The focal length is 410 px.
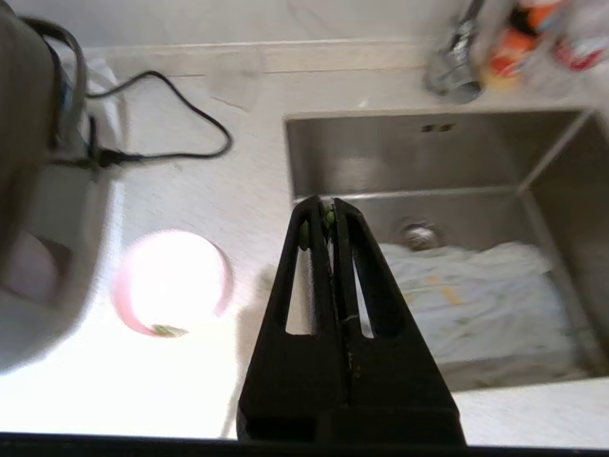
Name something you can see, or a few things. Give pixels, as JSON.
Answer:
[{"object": "bowl", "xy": [170, 282]}]

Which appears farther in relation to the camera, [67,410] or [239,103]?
[239,103]

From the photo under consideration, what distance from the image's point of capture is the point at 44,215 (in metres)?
0.356

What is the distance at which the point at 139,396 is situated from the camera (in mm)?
407

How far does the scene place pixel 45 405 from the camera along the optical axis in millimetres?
395

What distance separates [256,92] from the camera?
0.622 metres

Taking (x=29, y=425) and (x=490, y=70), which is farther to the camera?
(x=490, y=70)

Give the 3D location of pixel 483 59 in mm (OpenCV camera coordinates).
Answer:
(264, -251, 612)

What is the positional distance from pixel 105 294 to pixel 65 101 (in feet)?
0.693

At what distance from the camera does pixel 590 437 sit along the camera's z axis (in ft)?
1.354

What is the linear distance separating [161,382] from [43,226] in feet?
0.635

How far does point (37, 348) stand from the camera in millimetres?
386

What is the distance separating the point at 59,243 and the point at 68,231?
22 millimetres

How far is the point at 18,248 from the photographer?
0.316 m

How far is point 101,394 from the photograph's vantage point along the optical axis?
1.329ft

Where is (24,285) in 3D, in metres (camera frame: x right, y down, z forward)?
(-0.234, 0.047, 0.326)

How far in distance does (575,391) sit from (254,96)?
552 millimetres
